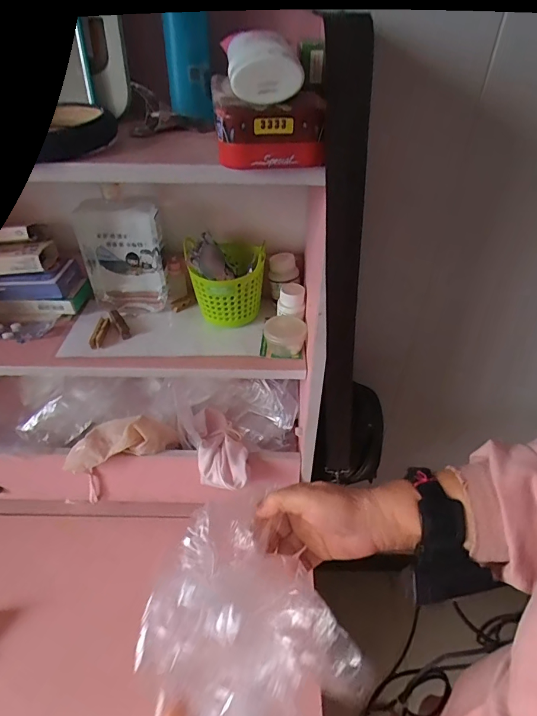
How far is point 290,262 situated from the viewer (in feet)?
1.931

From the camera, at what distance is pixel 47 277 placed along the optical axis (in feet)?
1.868

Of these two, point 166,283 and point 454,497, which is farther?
point 166,283

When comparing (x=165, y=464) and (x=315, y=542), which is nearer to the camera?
(x=315, y=542)

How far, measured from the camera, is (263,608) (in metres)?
0.339

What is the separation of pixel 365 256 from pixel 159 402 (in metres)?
0.420

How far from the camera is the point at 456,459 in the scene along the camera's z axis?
37.25 inches

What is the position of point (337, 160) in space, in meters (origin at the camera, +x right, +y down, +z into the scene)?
(0.057, -0.163, 0.338)

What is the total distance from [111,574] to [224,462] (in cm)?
22.6

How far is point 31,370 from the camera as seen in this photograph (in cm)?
53.0

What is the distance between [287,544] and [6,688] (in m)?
0.383

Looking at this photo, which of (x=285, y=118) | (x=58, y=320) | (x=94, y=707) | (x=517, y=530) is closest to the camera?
(x=285, y=118)

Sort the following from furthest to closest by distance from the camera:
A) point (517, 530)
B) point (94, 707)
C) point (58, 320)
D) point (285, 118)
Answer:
point (58, 320) → point (94, 707) → point (517, 530) → point (285, 118)

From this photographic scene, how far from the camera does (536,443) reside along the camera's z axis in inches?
14.43

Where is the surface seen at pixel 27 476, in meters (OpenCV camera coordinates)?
(-0.359, 0.176, 0.611)

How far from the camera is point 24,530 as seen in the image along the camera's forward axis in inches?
24.97

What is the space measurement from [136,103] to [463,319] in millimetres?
597

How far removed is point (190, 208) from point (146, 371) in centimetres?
24.8

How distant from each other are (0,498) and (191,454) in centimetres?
32.6

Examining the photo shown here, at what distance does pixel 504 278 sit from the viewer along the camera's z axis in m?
0.620

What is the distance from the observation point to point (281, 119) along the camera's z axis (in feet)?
0.982

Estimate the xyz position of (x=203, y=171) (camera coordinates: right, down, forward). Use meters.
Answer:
(-0.054, -0.155, 0.340)

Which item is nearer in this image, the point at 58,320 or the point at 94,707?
the point at 94,707
